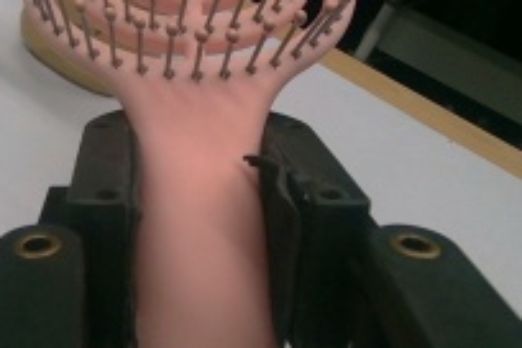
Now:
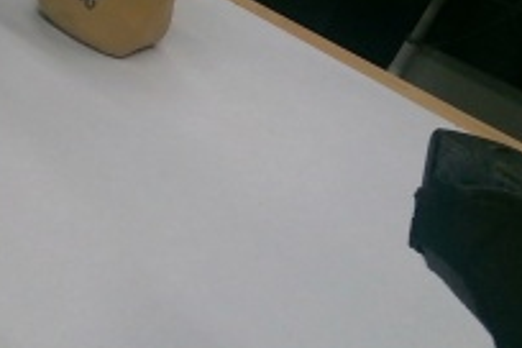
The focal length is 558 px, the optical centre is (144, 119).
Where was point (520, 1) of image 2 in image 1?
out of view
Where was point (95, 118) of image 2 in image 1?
hidden
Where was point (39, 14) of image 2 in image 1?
[24, 46]
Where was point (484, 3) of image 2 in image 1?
out of view
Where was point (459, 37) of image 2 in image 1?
out of view
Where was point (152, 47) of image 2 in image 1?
hidden
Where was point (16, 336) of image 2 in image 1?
out of view
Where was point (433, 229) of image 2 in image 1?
on the gripper
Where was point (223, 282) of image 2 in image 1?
out of view
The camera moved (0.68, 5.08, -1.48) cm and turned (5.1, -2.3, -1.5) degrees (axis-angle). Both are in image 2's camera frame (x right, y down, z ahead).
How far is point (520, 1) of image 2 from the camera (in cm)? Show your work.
Same point in image 1: out of view, so can't triangulate
Depth by eye ≈ 154.4 cm
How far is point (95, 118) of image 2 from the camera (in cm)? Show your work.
Same point in image 1: hidden, so can't triangulate
Depth by eye ≈ 27.6 cm
